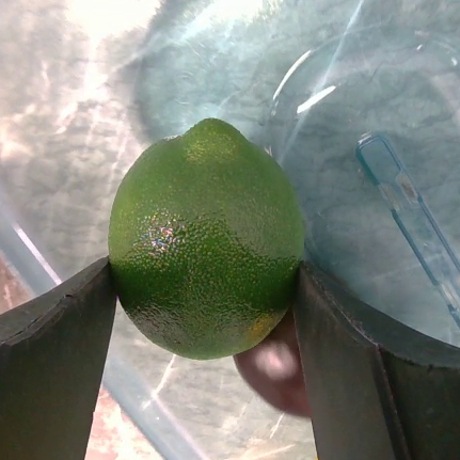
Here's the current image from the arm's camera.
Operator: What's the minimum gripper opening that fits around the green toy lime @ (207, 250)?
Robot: 2.5 inches
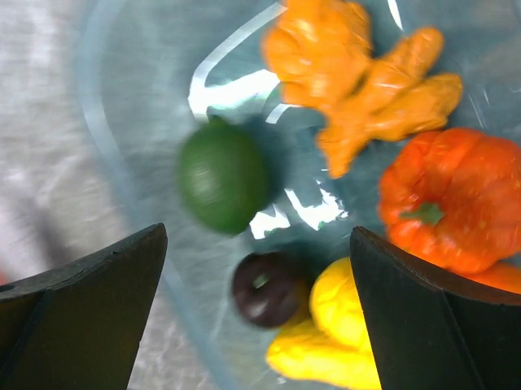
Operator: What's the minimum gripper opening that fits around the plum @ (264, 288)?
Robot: 2.1 inches
